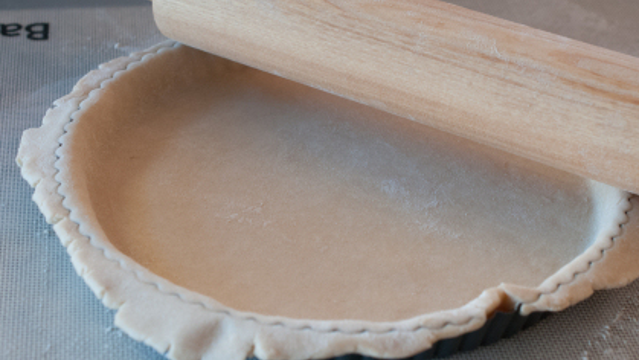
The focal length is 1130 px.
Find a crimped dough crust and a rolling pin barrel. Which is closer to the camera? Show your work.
Crimped dough crust: at (273, 331), depth ≈ 44.5 cm
Rolling pin barrel: at (443, 66), depth ≈ 51.7 cm
Depths: 44.5 < 51.7
Answer: crimped dough crust
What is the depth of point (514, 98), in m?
0.506
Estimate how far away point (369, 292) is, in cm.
49.1
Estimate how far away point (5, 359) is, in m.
0.479
